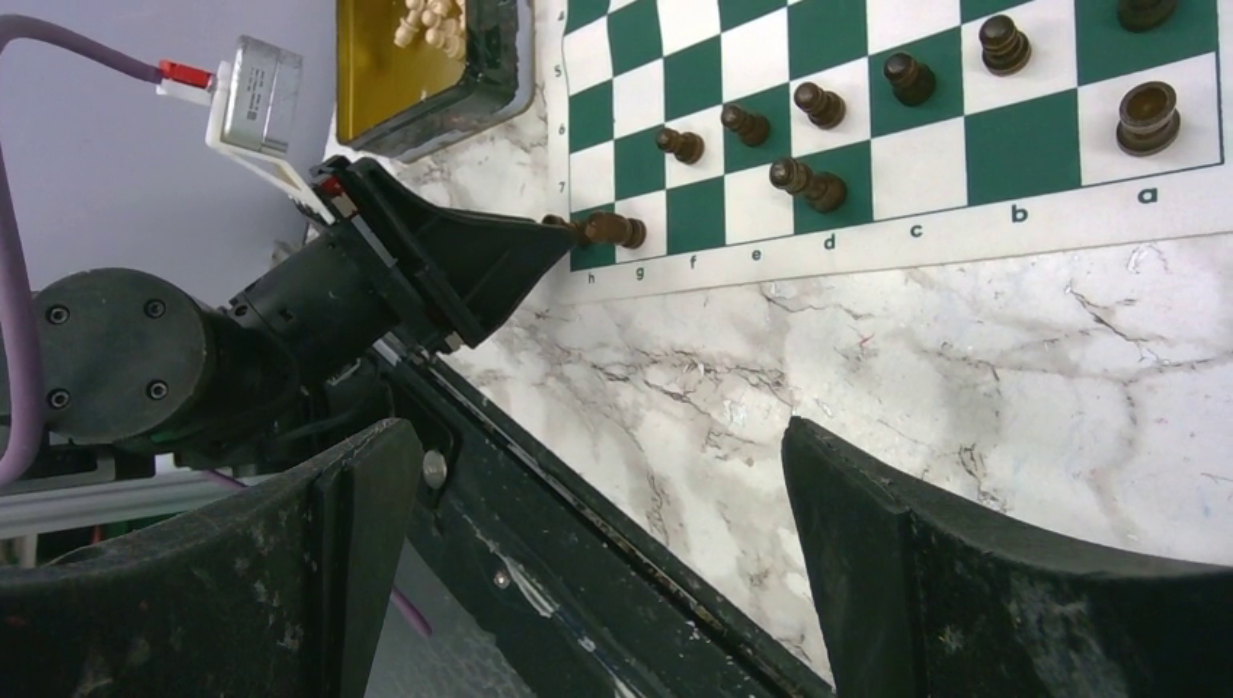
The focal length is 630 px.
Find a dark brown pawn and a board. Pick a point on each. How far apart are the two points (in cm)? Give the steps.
Dark brown pawn: pixel (746, 124), depth ≈ 29.8 cm
Board: pixel (986, 173), depth ≈ 24.5 cm
Gap across the image ≈ 9.2 cm
Depth gap = 29.8 - 24.5 = 5.3 cm
Straight-line distance = sqrt(gap across the image^2 + depth gap^2) = sqrt(9.2^2 + 5.3^2) = 10.6 cm
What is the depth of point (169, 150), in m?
0.581
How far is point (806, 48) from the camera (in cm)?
29.4
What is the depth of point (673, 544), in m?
0.343
